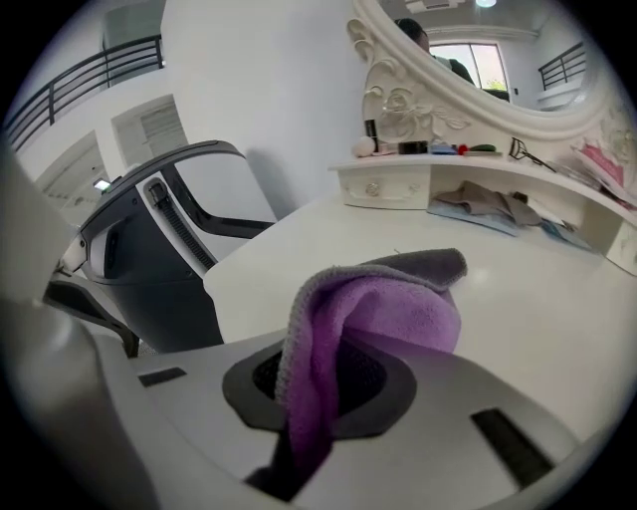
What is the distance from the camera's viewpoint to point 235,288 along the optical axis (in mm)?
198

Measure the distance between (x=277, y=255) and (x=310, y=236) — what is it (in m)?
0.064

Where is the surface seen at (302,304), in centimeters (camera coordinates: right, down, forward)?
(-1.0, 2.5, 7.3)

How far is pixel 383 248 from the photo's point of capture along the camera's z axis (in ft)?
0.597

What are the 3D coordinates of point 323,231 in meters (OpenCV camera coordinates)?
(0.005, -0.038, 0.258)

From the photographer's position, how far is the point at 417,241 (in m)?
0.174

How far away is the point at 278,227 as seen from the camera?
0.330 m

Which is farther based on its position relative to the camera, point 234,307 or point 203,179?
point 203,179

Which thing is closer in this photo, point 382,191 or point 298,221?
point 382,191

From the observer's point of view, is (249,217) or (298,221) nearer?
(298,221)

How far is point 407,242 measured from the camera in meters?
0.178

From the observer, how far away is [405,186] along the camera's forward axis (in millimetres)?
215

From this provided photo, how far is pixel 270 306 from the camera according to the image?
0.518ft

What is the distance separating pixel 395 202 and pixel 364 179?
68 mm

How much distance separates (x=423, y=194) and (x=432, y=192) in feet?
0.075

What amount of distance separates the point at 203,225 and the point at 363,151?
431mm

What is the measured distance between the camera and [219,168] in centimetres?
36.0
